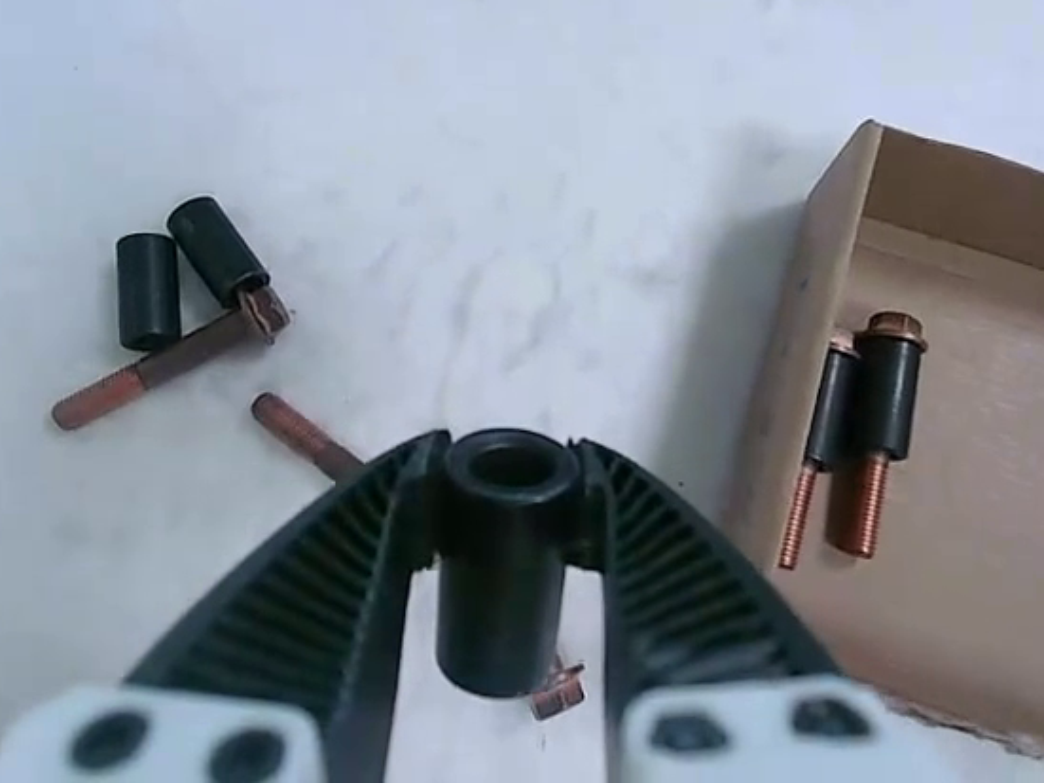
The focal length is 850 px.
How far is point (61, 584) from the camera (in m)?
0.249
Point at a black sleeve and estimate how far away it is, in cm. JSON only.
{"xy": [504, 603], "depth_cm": 12.3}
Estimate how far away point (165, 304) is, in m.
0.261
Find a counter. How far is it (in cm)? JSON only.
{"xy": [480, 65], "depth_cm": 30.3}
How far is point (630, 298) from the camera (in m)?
0.280
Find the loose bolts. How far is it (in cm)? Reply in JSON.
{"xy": [160, 372], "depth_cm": 26.1}
